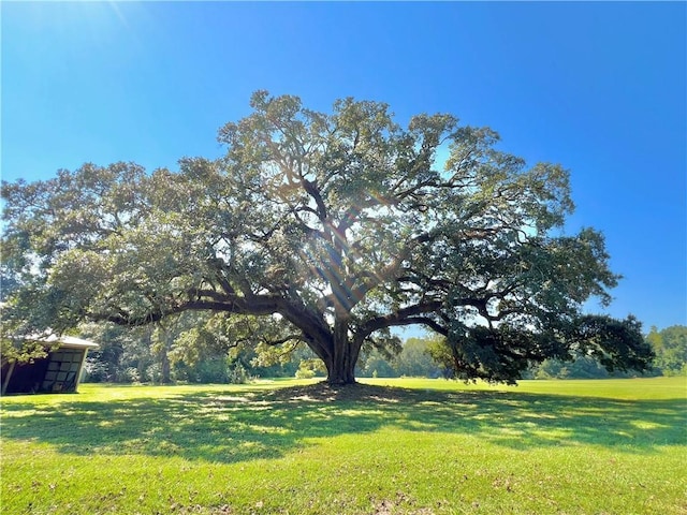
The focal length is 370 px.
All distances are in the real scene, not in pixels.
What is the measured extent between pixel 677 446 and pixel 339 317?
41.2ft

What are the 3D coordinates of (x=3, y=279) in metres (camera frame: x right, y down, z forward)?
(-29.95, 1.94, 32.84)

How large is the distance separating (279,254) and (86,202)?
870 cm

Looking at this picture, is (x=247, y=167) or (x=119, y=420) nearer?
(x=119, y=420)

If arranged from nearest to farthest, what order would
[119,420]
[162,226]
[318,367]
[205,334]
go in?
[119,420]
[162,226]
[205,334]
[318,367]

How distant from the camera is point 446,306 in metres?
16.2

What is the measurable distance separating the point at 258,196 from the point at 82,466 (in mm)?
12363

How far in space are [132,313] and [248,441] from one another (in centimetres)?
769

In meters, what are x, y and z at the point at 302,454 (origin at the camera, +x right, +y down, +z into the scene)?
(-0.58, 2.77, 5.23)

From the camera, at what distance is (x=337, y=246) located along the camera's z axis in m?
16.5

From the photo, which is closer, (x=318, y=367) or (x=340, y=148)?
(x=340, y=148)

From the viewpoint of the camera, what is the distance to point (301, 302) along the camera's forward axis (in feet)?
54.9

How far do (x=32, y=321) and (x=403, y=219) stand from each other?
13.3m

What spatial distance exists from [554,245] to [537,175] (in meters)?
3.15

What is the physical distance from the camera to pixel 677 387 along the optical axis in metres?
20.5

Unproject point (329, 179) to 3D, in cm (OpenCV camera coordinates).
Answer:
(-62, -333, 1594)

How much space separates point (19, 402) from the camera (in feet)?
39.8

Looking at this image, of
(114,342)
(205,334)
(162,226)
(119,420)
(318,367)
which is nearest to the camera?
(119,420)

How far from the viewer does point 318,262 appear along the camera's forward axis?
14.9 metres

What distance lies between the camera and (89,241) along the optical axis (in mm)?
14586

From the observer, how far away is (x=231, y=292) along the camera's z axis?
603 inches

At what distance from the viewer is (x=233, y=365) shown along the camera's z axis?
36.2 metres

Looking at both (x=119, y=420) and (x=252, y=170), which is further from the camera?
(x=252, y=170)
